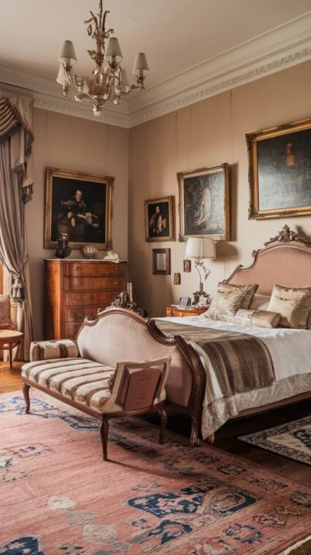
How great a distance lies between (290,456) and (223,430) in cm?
68

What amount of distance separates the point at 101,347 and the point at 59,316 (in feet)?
7.46

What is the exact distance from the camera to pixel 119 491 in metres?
2.78

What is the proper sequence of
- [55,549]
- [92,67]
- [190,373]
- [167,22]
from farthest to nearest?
[92,67] → [167,22] → [190,373] → [55,549]

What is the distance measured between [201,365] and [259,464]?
0.73 meters

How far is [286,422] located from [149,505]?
5.81ft

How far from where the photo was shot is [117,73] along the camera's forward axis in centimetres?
421

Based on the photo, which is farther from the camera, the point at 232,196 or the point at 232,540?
the point at 232,196

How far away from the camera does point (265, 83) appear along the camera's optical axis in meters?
5.72

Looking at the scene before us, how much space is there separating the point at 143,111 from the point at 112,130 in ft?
1.93

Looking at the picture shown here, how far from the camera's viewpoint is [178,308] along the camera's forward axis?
610 cm

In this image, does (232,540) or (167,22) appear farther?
(167,22)

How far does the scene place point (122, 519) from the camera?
2477mm

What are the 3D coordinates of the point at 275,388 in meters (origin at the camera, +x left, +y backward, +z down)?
(-0.96, -3.83, 0.88)

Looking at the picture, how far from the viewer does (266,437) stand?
361 cm

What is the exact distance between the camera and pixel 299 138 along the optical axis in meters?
5.25

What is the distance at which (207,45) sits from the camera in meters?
5.80

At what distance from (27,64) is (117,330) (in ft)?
13.7

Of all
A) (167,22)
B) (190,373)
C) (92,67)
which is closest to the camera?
(190,373)

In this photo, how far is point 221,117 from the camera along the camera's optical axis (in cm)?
629

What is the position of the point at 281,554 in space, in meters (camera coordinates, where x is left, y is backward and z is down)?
(-0.56, -2.14, 1.22)

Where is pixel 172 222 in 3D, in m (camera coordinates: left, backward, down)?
(-0.25, -7.04, -0.82)

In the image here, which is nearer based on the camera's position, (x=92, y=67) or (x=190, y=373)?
(x=190, y=373)
